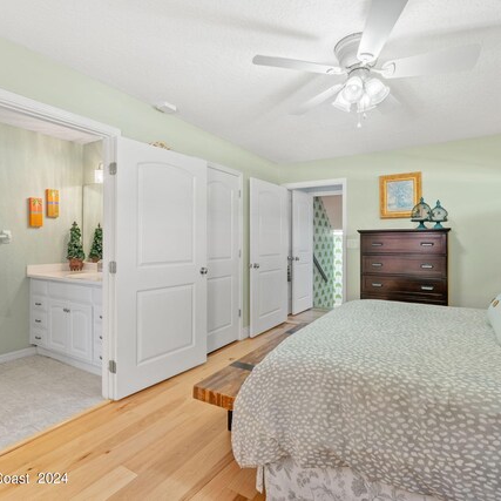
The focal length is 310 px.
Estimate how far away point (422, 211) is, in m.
3.275
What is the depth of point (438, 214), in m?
3.289
